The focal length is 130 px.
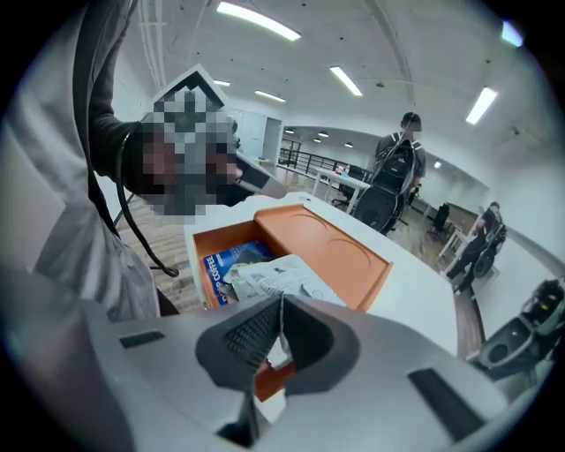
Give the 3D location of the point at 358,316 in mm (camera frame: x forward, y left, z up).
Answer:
(65, -44, -52)

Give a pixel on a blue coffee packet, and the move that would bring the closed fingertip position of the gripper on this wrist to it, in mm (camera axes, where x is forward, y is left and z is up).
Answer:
(229, 260), offset (116, 91, -3)

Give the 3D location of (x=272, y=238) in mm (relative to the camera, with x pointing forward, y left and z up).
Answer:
(224, 20, -16)

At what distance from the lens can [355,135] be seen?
361.7 cm

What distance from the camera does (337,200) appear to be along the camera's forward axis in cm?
304.5

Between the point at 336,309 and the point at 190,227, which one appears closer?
the point at 336,309

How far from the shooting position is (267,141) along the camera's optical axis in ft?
16.947

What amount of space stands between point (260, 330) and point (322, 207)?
1.804 feet

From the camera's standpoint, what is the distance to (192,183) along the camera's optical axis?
0.384 ft

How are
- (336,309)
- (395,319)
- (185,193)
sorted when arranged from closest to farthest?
(336,309) < (185,193) < (395,319)

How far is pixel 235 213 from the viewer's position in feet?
1.313

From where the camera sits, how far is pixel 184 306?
2.411ft

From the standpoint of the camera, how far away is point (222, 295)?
17.6 centimetres

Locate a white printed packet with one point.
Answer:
(278, 278)

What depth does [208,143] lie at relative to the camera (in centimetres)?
10.0

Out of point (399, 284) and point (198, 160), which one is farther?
point (399, 284)

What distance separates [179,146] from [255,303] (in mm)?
150

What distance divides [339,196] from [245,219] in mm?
3709

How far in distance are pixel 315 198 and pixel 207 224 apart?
20.77 inches
